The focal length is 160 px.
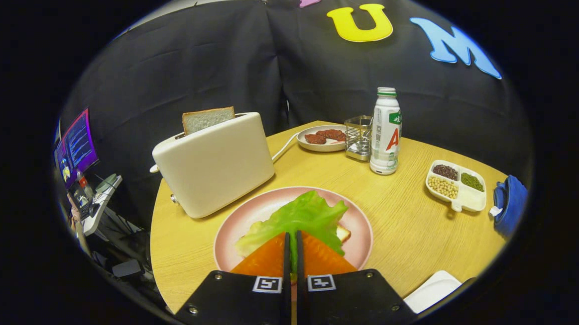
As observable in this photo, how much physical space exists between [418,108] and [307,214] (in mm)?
569

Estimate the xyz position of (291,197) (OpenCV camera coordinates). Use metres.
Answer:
(0.004, 0.067, 0.269)

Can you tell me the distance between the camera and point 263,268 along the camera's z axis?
3.07 inches

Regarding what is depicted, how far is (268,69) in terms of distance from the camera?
804 mm

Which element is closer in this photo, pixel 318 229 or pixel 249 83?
pixel 318 229

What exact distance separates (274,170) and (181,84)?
754 millimetres

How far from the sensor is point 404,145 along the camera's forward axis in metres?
0.394

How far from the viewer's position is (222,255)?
0.548 feet

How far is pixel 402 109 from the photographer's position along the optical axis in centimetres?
45.5

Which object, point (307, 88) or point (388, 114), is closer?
point (388, 114)

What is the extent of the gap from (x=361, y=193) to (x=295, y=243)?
0.199 meters

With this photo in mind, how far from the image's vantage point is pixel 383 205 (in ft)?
0.743

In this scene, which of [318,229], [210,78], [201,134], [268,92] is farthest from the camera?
[268,92]

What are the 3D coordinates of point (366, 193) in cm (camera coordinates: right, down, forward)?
(13.8, 6.2, 26.5)

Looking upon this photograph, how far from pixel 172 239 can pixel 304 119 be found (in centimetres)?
86.1

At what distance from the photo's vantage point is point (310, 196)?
0.184m

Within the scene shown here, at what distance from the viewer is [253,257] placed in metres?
0.091

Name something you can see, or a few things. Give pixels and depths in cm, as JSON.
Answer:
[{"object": "lettuce leaf", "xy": [299, 217], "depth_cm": 14.9}, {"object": "pink plate", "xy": [358, 227], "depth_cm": 18.5}, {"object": "white toaster", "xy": [214, 165], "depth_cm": 25.7}]
